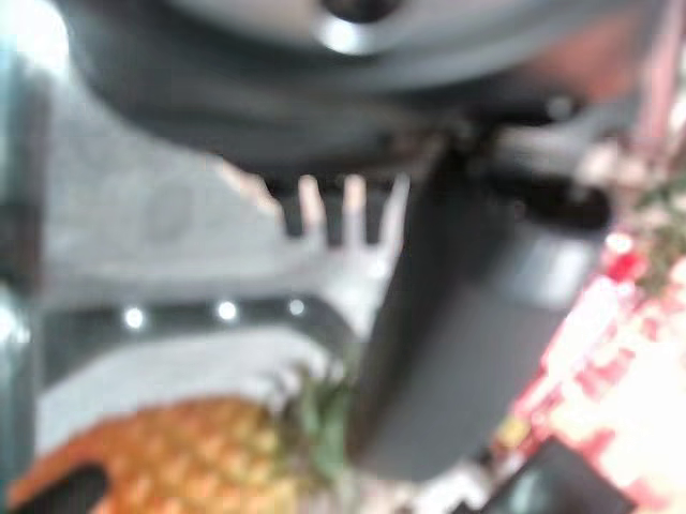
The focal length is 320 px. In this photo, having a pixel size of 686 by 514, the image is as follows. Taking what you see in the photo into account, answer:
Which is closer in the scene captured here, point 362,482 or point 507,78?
point 507,78

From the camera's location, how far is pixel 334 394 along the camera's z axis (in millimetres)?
153

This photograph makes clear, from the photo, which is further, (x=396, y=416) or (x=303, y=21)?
(x=396, y=416)

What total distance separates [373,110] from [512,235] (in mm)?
27

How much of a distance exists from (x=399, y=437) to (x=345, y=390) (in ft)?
0.261

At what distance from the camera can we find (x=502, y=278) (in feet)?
0.156

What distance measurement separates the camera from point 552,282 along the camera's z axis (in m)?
0.047

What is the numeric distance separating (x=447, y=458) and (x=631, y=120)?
0.080m

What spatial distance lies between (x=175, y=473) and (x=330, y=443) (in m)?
0.061

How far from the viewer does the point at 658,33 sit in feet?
0.130

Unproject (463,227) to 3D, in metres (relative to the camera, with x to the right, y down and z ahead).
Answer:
(0.016, -0.006, 0.050)

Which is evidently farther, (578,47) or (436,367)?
(436,367)

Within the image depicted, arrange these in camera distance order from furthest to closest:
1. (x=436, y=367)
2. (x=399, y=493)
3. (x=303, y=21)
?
(x=399, y=493) > (x=436, y=367) > (x=303, y=21)

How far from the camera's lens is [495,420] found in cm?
7.0

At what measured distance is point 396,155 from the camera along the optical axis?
0.063 metres

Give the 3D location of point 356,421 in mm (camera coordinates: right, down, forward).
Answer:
(0, 41, 88)

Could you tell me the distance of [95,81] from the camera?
47 mm

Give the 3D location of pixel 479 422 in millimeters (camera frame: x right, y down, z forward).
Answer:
(26, 33, 70)

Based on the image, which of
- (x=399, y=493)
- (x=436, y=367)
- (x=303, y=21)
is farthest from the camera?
(x=399, y=493)

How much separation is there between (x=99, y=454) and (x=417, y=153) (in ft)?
0.524

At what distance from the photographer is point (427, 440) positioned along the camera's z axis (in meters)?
0.077

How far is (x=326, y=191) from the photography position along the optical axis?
0.486ft
